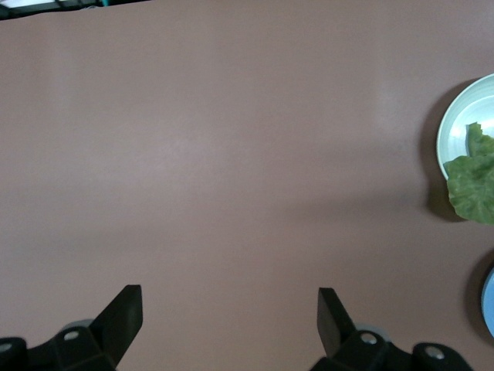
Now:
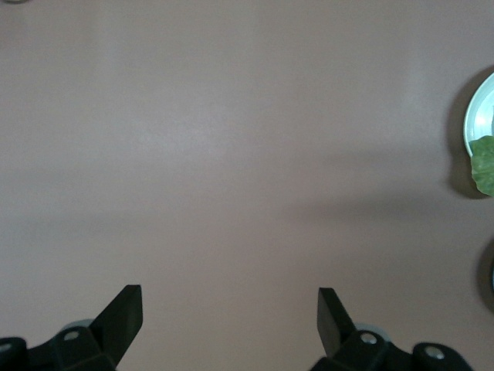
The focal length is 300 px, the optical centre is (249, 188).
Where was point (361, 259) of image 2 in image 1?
[341, 292]
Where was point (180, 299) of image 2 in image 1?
[151, 345]
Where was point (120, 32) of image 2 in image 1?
[70, 66]
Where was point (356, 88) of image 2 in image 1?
[322, 112]
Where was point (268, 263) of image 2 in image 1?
[243, 302]
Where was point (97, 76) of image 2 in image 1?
[48, 113]
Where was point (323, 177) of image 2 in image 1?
[294, 207]
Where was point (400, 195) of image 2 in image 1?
[377, 222]
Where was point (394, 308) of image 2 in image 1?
hidden
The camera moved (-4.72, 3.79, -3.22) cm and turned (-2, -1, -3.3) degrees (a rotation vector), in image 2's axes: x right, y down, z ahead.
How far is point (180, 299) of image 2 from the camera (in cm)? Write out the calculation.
Same point in image 1: (151, 345)
Lens distortion: small
With the camera's turn undone = (151, 345) rotated by (2, 1, 3.3) degrees = (150, 325)
Parallax in x = 150 - 180 = -30 px
Pixels from centre = 150 - 249 = -99 px
Depth = (focal length * move right - pixels from centre * move ahead) / parallax = (300 * (-4.72) - (-99) * (-3.22)) / (-30) = (-1416 - 318.78) / (-30) = -1734.78 / (-30) = 57.8 cm
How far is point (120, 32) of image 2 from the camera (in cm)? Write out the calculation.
Same point in image 1: (70, 66)
Lens distortion: small
With the camera's turn undone = (70, 66) rotated by (2, 1, 3.3) degrees = (82, 45)
Parallax in x = 82 - 120 = -38 px
Pixels from centre = 82 - 249 = -167 px
Depth = (focal length * move right - pixels from centre * move ahead) / parallax = (300 * (-4.72) - (-167) * (-3.22)) / (-38) = (-1416 - 537.74) / (-38) = -1953.74 / (-38) = 51.4 cm
